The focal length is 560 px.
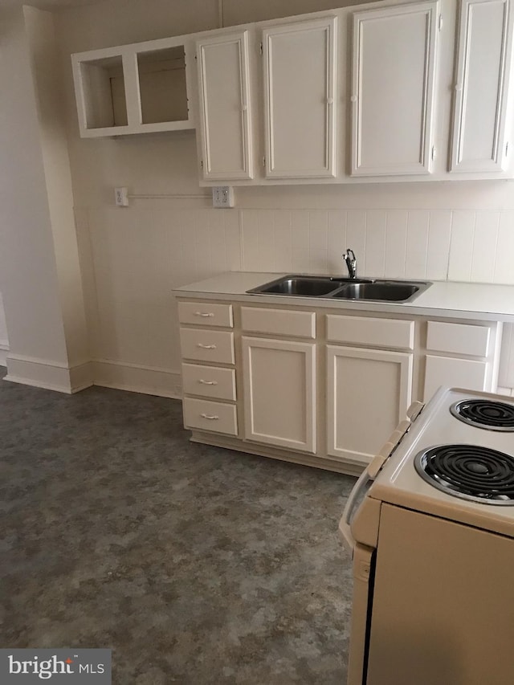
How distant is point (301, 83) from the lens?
8.79 feet

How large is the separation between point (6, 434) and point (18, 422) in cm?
18

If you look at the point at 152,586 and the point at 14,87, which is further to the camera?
the point at 14,87

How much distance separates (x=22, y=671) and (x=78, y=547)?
63 centimetres

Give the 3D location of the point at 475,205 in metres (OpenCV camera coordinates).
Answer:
(1.08, -0.68, 2.73)

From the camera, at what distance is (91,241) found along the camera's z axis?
4.04 m

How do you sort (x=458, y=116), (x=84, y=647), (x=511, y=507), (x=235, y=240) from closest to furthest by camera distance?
(x=511, y=507) → (x=84, y=647) → (x=458, y=116) → (x=235, y=240)

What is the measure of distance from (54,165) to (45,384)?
5.34ft

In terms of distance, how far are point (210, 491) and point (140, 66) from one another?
2.58m

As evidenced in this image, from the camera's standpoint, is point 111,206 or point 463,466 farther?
point 111,206

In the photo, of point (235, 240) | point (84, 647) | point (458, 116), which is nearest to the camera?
point (84, 647)

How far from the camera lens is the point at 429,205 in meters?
2.84

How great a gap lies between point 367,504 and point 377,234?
222 cm

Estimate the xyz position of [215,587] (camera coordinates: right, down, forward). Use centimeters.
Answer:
(-15, 91, 206)

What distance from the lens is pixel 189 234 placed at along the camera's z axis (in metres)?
3.63

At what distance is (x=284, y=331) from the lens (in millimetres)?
2732

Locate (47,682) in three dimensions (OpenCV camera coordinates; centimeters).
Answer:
(-63, 102, 166)

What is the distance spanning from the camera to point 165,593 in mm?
2041

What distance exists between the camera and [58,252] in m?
3.94

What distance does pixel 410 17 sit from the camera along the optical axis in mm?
2383

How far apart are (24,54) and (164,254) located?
1568 millimetres

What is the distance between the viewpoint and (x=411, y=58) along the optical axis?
2.42 metres

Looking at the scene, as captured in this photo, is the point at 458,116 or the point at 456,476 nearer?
the point at 456,476
